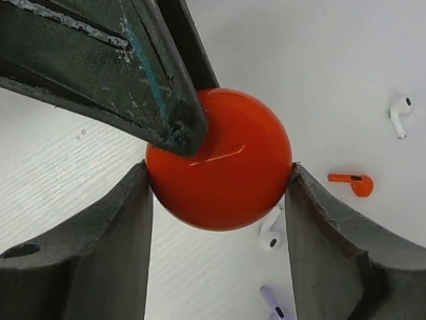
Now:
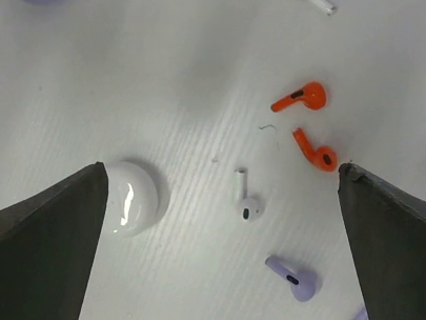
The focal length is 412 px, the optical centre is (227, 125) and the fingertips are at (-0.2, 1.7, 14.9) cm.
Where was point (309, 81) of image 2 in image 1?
[363, 174]
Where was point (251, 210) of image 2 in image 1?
[277, 242]
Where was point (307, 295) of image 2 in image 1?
out of view
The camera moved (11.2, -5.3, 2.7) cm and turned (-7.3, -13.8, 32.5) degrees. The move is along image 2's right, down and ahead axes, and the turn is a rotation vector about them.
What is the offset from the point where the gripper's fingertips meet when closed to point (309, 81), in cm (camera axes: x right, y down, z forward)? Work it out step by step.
In image 1: (363, 174)
Lens distortion: small
Corrected for the turn = (363, 174) rotated by (7.3, 13.8, -32.5) degrees = (471, 6)
Parallax in x = 471 − 309 = 162 px
Pixels from centre = 471 − 227 = 244 px
Depth = (focal length × move right − pixels from centre × move ahead) ÷ parallax = (412 × 11.2 − 244 × 2.7) ÷ 162 = (4614.4 − 658.8) ÷ 162 = 3955.6 ÷ 162 = 24.4 cm
Right of the camera = (x − centre x) × depth ÷ focal length = (309 − 227) × 24.4 ÷ 412 = 4.9 cm
Down from the camera = (y − centre y) × depth ÷ focal length = (81 − 125) × 24.4 ÷ 412 = -2.6 cm
Offset = (right, down, depth) − fingertips = (4.9, -2.6, 24.4) − (-0.2, 1.7, 14.9) = (5.1, -4.3, 9.5) cm
Would the fingertips close on that exact spot? no
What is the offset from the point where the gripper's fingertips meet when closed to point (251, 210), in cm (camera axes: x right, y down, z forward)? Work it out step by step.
In image 1: (277, 242)
Lens distortion: small
Corrected for the turn = (277, 242) rotated by (7.3, 13.8, -32.5) degrees = (420, 121)
Parallax in x = 420 − 251 = 169 px
Pixels from centre = 420 − 227 = 193 px
Depth = (focal length × move right − pixels from centre × move ahead) ÷ parallax = (412 × 11.2 − 193 × 2.7) ÷ 169 = (4614.4 − 521.1) ÷ 169 = 4093.3 ÷ 169 = 24.2 cm
Right of the camera = (x − centre x) × depth ÷ focal length = (251 − 227) × 24.2 ÷ 412 = 1.4 cm
Down from the camera = (y − centre y) × depth ÷ focal length = (210 − 125) × 24.2 ÷ 412 = 5.0 cm
Offset = (right, down, depth) − fingertips = (1.4, 5.0, 24.2) − (-0.2, 1.7, 14.9) = (1.6, 3.3, 9.3) cm
Would the fingertips close on that exact spot? no
